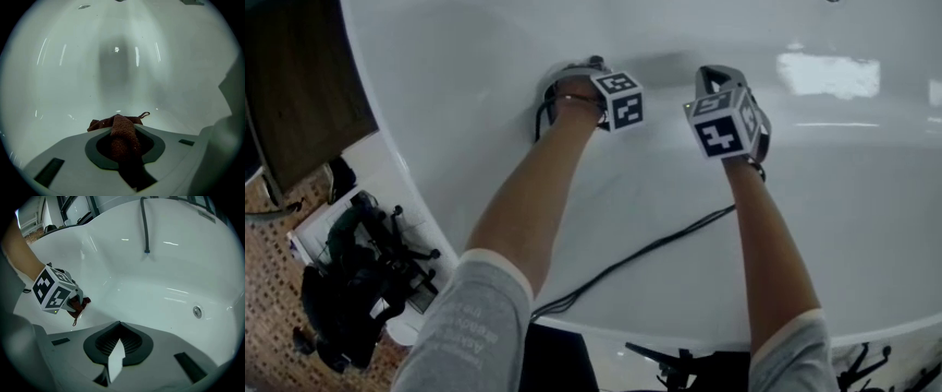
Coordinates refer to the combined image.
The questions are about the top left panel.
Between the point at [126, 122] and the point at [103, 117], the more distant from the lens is the point at [103, 117].
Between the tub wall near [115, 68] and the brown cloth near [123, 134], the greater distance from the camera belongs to the tub wall.
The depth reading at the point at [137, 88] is 14.8 centimeters.
